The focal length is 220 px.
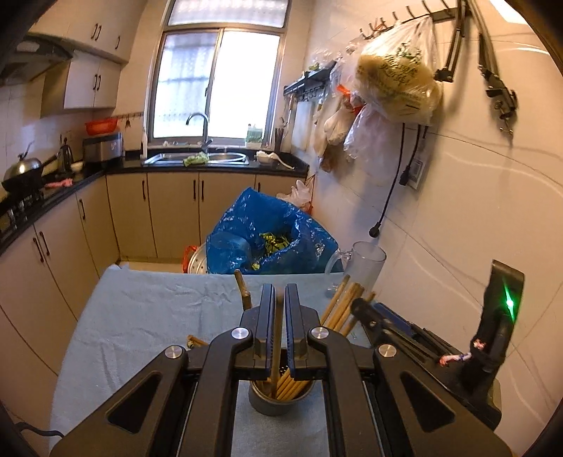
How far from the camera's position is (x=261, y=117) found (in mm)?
1737

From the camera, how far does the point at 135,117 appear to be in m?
1.375

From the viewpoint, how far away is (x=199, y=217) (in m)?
1.411

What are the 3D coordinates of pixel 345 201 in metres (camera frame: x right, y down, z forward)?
(0.291, -0.145, 0.926)

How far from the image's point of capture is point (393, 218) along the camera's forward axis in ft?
2.014

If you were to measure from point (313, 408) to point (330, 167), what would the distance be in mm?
979

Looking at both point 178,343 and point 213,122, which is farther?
point 213,122

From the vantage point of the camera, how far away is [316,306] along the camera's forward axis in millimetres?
476

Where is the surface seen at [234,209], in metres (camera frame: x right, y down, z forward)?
(-0.156, -0.086, 0.723)

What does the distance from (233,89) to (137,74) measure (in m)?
0.926

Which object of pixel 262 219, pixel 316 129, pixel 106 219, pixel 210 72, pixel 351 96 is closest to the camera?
pixel 351 96

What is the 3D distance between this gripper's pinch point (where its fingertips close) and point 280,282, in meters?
0.412

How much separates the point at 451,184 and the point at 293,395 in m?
0.538

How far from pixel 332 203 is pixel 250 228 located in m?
0.478

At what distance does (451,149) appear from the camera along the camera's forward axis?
375 millimetres

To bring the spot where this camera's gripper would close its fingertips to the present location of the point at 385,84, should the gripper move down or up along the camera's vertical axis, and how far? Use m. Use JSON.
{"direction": "up", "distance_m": 0.384}

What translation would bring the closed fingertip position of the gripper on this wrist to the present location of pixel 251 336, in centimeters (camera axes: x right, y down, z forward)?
(-1.1, 0.5, -5.3)

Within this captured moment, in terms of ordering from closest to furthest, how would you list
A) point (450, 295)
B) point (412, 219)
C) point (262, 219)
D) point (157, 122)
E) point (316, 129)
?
1. point (450, 295)
2. point (412, 219)
3. point (262, 219)
4. point (316, 129)
5. point (157, 122)

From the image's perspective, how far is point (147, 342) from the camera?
1.011ft

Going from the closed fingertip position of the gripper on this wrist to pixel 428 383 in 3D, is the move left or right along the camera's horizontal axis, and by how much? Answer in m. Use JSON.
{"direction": "right", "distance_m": 0.048}

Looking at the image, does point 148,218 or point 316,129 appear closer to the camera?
point 316,129

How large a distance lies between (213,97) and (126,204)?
3.794 feet

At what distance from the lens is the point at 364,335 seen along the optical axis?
409 millimetres

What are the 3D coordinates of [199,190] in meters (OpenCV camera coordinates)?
(-0.523, -0.288, 1.322)

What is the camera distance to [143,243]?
1.424 metres

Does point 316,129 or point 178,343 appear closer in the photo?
point 178,343

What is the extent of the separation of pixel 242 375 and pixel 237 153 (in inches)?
69.15
